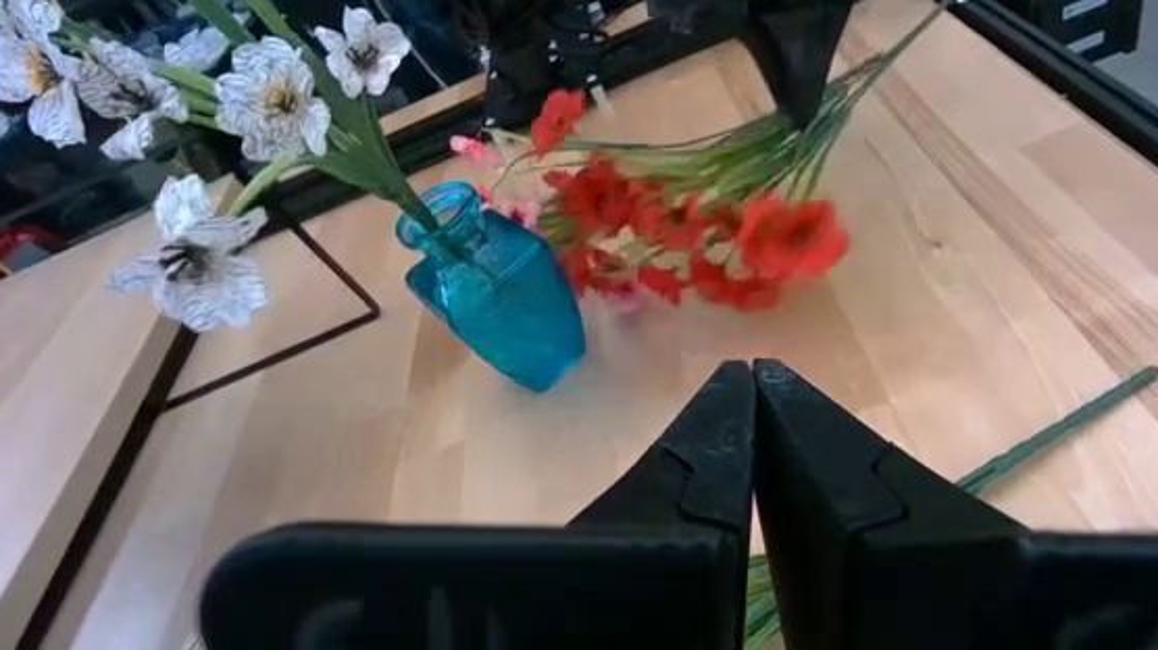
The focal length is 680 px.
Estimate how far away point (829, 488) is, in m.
0.067
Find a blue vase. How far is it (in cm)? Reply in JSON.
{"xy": [486, 278], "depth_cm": 35.2}
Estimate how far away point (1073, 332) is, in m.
0.318
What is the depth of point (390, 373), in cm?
48.0
